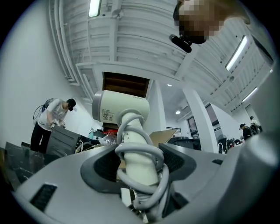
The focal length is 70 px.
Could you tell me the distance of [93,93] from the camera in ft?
6.540

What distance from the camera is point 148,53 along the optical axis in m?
1.205

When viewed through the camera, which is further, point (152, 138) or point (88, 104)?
point (88, 104)

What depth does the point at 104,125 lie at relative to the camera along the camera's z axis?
2.285 metres

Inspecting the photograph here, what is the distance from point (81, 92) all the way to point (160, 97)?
8.987ft

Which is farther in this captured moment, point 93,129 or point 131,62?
point 131,62

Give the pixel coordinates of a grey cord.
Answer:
[144,150]

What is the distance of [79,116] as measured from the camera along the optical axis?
214.6cm

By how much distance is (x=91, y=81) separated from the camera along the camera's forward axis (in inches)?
67.32

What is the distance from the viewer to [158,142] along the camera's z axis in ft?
2.016

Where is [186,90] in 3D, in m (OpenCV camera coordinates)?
(1.238, -0.578, 1.455)

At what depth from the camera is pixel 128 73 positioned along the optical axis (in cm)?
141.9

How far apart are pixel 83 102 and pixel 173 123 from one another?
253.10 inches

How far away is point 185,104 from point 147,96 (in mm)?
4241

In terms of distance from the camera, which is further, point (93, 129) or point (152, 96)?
point (152, 96)

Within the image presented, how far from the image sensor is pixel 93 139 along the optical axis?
0.939 m

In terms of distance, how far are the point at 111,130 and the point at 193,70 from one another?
232.2cm

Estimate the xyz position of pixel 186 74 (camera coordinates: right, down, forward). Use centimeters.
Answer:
(129.3, -105.3, 145.7)
